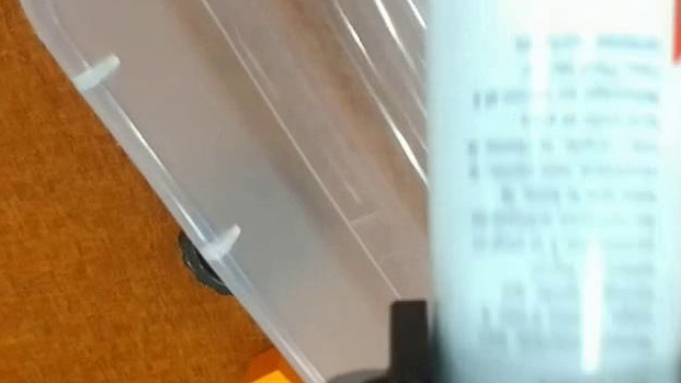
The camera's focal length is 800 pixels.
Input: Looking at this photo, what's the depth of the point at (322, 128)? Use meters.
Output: 0.344
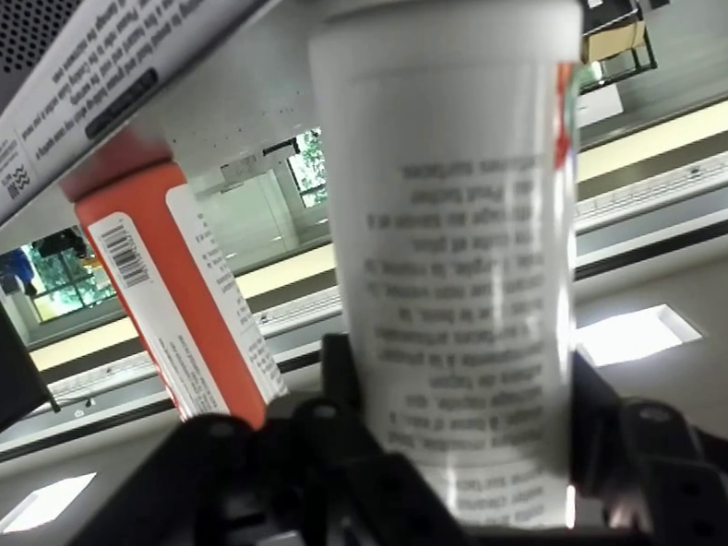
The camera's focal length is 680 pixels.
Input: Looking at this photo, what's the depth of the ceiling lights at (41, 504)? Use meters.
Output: 3.700
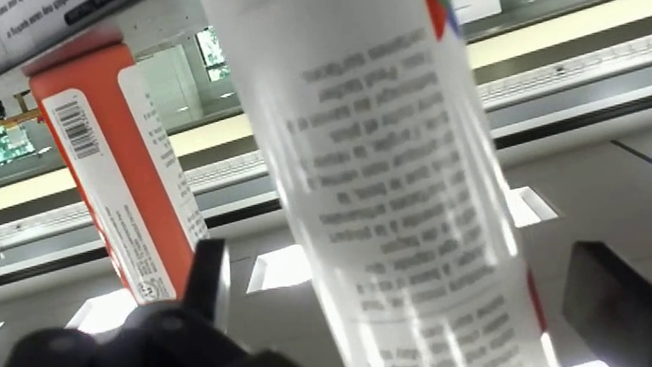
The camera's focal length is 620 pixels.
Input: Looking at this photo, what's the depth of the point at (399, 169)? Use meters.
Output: 0.123
